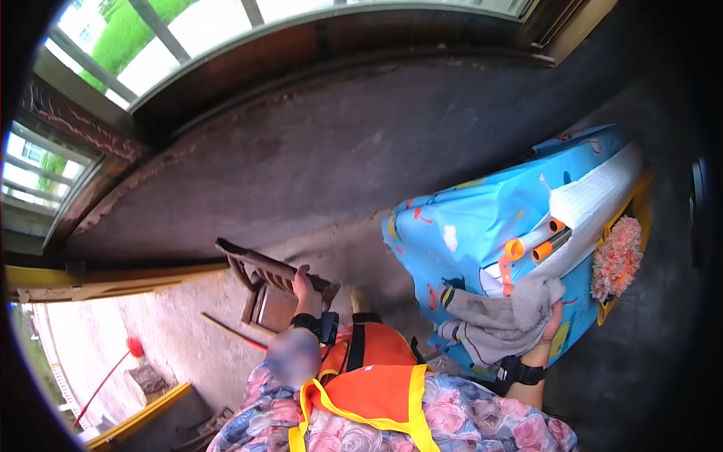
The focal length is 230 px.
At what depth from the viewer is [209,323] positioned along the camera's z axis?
1.15 m

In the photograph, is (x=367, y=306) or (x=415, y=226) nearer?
(x=415, y=226)

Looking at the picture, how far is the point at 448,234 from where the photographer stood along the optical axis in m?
0.43

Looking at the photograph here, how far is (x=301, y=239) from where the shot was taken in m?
1.24

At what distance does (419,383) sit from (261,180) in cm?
39.7

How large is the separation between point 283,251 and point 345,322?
0.51 meters

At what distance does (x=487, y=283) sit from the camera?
1.209 ft

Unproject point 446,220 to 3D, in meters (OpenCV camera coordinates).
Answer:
(0.177, 0.009, 0.425)

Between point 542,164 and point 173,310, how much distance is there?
1932 millimetres

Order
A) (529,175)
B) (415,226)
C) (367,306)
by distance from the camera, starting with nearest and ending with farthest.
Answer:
1. (529,175)
2. (415,226)
3. (367,306)

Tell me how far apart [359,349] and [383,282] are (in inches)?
29.47

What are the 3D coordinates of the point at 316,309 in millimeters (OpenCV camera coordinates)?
(-85, 208, 476)

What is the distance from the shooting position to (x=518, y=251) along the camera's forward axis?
1.010 feet

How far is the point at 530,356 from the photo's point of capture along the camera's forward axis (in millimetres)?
261

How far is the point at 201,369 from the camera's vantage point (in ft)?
3.54

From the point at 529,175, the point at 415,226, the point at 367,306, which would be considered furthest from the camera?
the point at 367,306

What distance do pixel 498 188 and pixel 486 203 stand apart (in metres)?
0.04

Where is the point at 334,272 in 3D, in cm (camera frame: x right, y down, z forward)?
(-11.0, 30.2, 120.9)

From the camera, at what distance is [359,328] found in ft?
1.86

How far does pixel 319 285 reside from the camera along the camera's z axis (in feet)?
1.85

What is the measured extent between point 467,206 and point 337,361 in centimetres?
36.8
